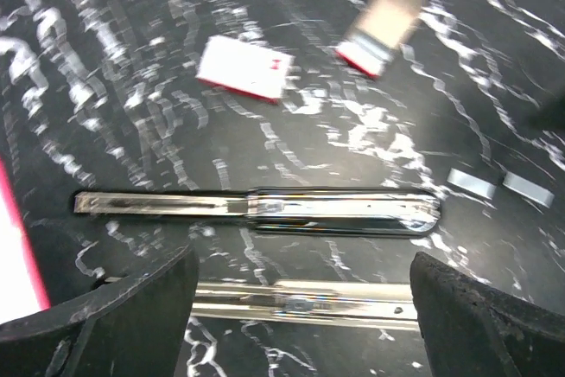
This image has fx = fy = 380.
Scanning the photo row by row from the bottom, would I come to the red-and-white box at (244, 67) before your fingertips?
no

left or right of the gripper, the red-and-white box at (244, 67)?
left

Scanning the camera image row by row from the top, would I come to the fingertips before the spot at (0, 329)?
yes

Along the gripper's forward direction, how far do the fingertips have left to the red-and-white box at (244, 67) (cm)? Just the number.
20.6

